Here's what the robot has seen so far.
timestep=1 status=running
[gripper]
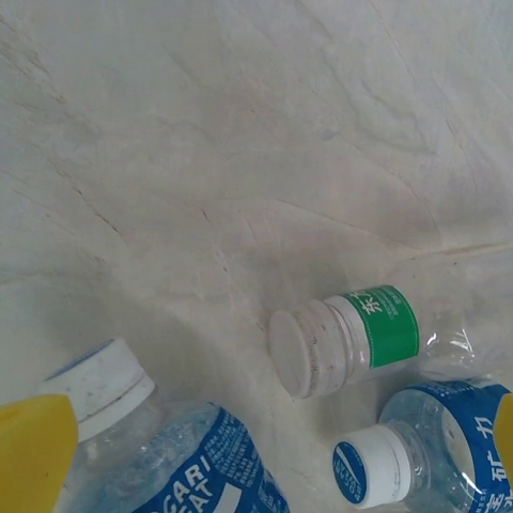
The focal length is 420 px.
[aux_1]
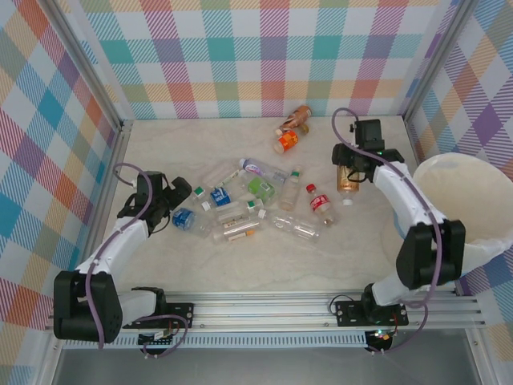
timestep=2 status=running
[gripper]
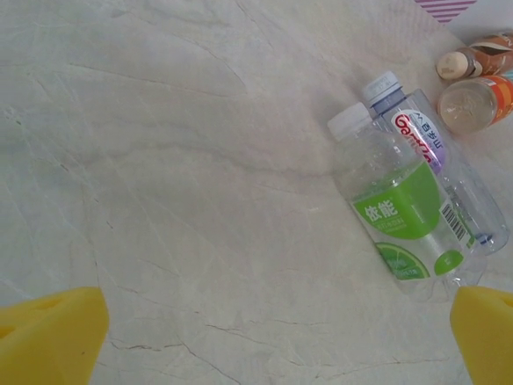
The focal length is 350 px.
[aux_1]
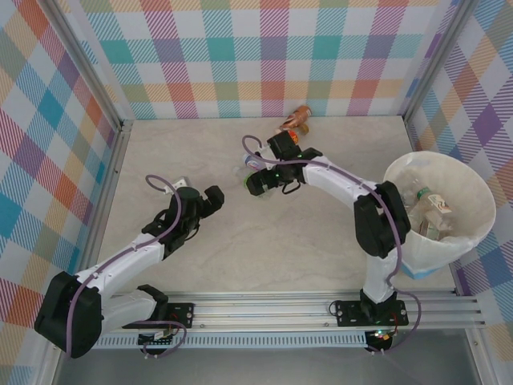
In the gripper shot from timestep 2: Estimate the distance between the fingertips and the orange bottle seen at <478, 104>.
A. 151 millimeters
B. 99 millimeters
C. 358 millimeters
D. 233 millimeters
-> C
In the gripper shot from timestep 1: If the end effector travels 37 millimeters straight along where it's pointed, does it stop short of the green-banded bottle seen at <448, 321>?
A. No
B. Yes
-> B
